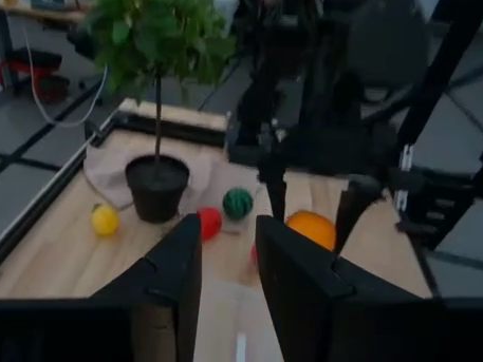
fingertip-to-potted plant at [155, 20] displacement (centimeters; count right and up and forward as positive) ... [-6.4, 9.1, 35.5]
